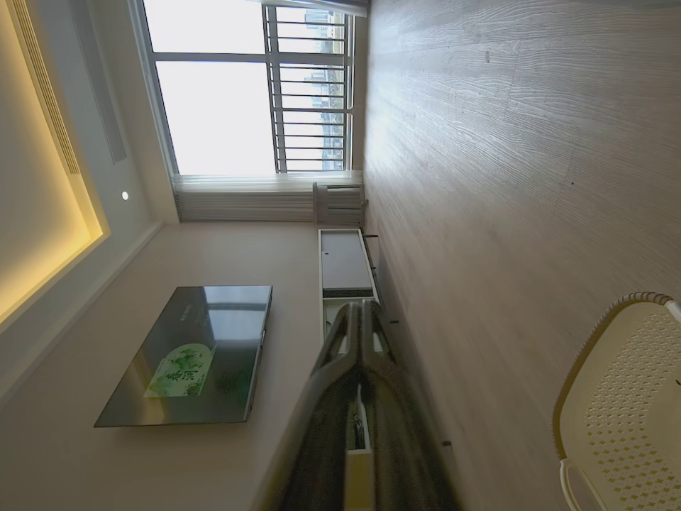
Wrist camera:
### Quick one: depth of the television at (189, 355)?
About 215 cm.

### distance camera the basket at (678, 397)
42 cm or so.

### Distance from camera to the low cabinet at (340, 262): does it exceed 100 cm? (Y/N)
Y

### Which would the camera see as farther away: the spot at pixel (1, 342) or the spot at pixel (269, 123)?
The spot at pixel (269, 123), it's more distant.

